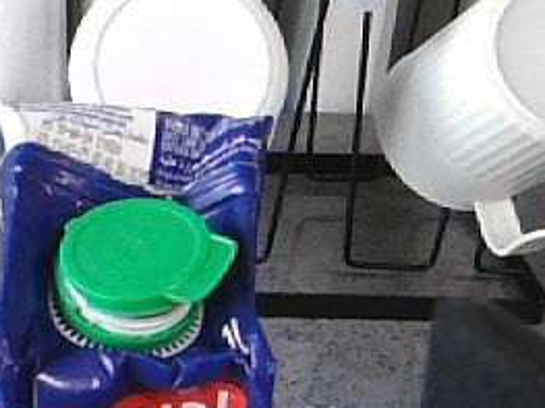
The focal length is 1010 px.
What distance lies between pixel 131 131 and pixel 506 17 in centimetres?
22.4

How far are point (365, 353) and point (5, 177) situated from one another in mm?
291

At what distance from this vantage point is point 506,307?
506 mm

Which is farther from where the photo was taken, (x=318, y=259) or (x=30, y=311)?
(x=318, y=259)

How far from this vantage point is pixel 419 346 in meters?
0.481

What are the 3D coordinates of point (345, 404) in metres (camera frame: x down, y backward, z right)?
(0.084, -0.445, 0.029)

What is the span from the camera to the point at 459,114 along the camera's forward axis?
0.421 meters

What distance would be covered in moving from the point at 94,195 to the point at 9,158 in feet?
0.065

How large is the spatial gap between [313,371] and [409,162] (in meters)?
0.102

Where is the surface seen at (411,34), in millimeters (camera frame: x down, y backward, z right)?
(-103, -622, 83)

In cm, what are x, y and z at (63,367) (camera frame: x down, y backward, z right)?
(3.1, -18.9, -3.9)

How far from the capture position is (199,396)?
0.202m

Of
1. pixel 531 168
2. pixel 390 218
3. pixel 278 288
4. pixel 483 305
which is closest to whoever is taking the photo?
pixel 483 305

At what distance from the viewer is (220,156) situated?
0.226 meters

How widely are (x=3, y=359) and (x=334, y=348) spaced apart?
11.78 inches

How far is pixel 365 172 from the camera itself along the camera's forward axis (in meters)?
0.592

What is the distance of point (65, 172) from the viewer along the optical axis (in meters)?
0.213

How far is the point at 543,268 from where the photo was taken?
0.558 metres

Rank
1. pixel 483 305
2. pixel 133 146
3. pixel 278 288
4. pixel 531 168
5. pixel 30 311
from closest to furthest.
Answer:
pixel 483 305, pixel 30 311, pixel 133 146, pixel 531 168, pixel 278 288

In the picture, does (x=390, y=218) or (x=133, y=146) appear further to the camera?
(x=390, y=218)

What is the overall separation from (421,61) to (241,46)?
0.099 m

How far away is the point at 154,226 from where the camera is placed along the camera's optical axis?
20.2 cm

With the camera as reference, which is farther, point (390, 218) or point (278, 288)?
point (390, 218)
